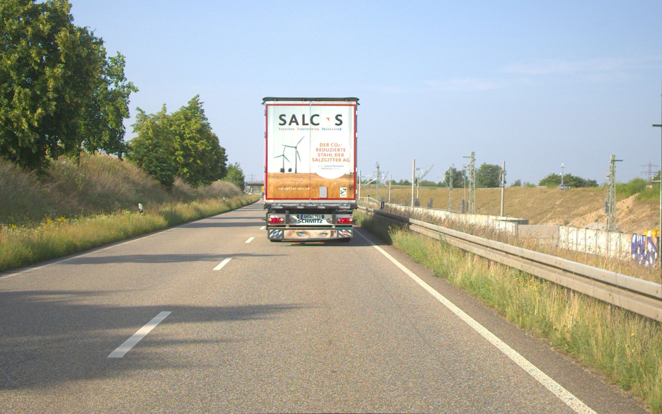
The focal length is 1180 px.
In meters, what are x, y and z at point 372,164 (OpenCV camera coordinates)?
(1.16, -1.00, 31.25)

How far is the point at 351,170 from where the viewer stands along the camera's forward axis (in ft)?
103

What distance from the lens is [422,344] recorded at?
11940 millimetres

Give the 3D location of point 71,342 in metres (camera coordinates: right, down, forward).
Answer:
(-2.64, 1.42, 12.11)

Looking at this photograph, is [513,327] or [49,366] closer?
[49,366]

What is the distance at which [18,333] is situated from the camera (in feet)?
41.9

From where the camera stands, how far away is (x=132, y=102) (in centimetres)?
6081

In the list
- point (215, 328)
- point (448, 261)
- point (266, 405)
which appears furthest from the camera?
point (448, 261)

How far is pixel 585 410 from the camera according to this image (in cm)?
838

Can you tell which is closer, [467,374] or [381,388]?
[381,388]

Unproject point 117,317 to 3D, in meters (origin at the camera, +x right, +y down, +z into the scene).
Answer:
(-2.57, 1.39, 14.38)

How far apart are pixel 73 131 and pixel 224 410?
41291mm

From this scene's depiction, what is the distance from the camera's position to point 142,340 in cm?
1211

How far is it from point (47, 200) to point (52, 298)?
2735 cm

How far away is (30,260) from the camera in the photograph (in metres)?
23.6

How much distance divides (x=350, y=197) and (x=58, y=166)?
2125 centimetres

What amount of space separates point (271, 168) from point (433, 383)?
21.7m

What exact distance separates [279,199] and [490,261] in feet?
37.5

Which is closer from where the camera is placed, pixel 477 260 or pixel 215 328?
pixel 215 328

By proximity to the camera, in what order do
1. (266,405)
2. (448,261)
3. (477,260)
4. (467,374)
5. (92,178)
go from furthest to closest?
1. (92,178)
2. (448,261)
3. (477,260)
4. (467,374)
5. (266,405)

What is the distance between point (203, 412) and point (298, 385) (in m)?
1.33

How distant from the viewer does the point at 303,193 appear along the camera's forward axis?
31.2 meters

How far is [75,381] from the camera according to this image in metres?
9.51
